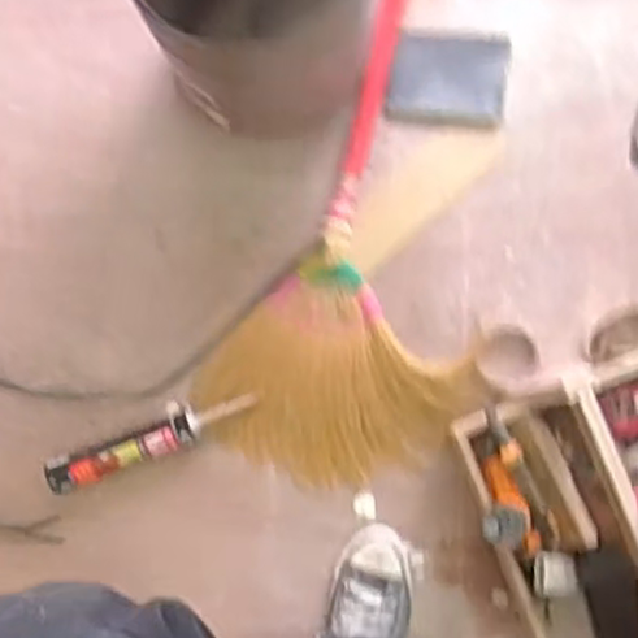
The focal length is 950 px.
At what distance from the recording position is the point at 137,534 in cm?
124.0

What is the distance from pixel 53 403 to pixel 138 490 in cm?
16.6

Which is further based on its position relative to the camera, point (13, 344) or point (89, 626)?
point (13, 344)

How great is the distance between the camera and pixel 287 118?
1.264 metres

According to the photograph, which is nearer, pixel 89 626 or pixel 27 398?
pixel 89 626

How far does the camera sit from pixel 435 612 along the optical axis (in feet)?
4.140

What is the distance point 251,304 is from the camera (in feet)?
4.133

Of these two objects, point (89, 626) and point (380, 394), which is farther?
point (380, 394)

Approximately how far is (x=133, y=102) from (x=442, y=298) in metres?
0.485

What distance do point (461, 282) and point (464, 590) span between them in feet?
1.335

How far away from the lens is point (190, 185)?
127.7 cm

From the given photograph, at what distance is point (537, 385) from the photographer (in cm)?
120.0

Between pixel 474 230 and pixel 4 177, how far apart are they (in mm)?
628

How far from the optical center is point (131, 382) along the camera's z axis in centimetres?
126.3

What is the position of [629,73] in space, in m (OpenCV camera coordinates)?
(0.386, -0.305, 1.268)

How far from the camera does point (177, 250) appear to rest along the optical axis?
4.176 feet

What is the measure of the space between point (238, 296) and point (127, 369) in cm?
17.8

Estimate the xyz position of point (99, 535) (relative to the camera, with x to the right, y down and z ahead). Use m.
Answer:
(-0.297, 0.294, 1.250)

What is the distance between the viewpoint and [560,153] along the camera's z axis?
126.2 centimetres

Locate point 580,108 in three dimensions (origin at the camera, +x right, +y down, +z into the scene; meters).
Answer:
(0.326, -0.262, 1.265)

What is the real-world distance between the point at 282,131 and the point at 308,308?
233 millimetres
